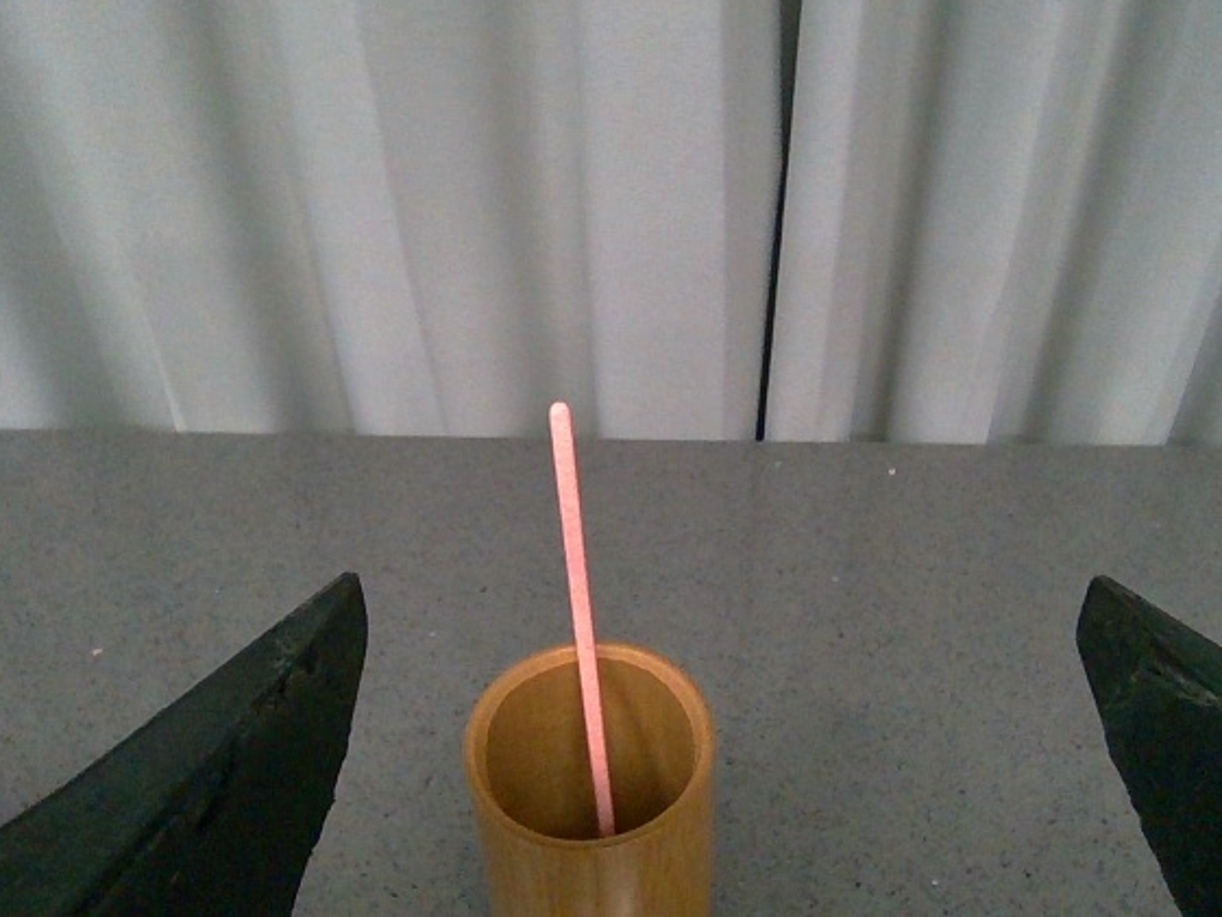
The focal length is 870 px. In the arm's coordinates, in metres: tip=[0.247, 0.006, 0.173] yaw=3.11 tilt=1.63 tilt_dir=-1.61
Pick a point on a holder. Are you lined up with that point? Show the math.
Holder: at (582, 798)
Where the gripper would land if it went straight down: below the picture
Offset right in the picture ≈ -0.034 m
Offset up in the picture ≈ 0.149 m
Picture right, in the arm's axes = (cos(yaw), sin(yaw)) = (cos(3.11), sin(3.11)) = (-1.000, 0.032)
Picture up, in the arm's axes = (-sin(yaw), cos(yaw)) = (-0.032, -1.000)
Move = offset right * picture right + offset up * picture up = -0.034 * (-1.000, 0.032) + 0.149 * (-0.032, -1.000) = (0.029, -0.150) m
New position = tip + move = (0.247, 0.006) + (0.029, -0.150) = (0.276, -0.144) m
Distance to move = sqrt(0.029^2 + (-0.150)^2) = 0.153 m
Lined up (within 0.02 m)? 0.153 >= 0.02, so no
